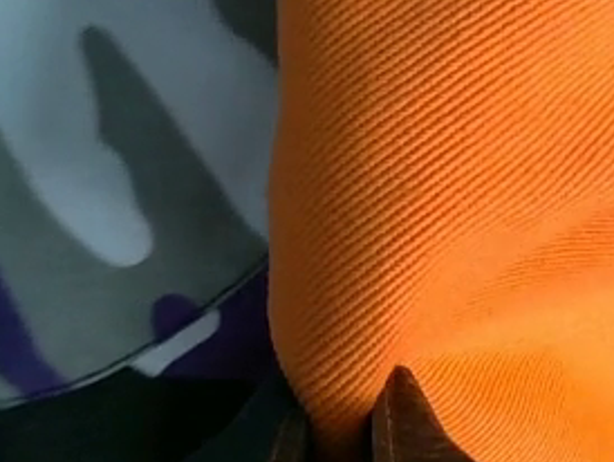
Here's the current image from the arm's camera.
| the spot at 68,438 vs the spot at 370,205 closest | spot at 370,205 |
| depth to the spot at 270,133 (mm) | 186 |
| range the spot at 612,243 to the camouflage garment located at 63,115 (mm) | 107 |
| range to the camouflage garment located at 63,115 (mm) | 173 |
| measured distance the spot at 68,438 to the spot at 108,10 (mm) | 92 |
| point-to-point distance the spot at 270,133–the spot at 460,424 (mm) | 71 |
